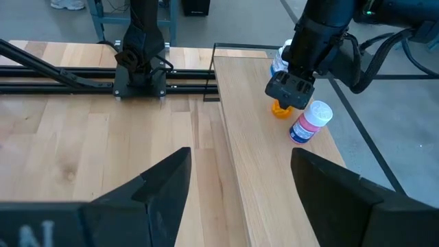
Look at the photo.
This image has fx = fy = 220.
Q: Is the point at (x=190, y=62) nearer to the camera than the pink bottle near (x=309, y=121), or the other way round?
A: The pink bottle near (x=309, y=121)
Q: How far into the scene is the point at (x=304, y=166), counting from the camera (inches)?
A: 3.5 inches
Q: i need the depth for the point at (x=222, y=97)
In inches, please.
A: 16.4 inches
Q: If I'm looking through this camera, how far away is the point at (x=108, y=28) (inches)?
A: 71.5 inches
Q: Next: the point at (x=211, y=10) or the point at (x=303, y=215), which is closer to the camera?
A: The point at (x=303, y=215)
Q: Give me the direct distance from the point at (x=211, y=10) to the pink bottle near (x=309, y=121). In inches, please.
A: 85.8 inches
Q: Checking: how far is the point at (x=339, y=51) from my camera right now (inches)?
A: 11.4 inches
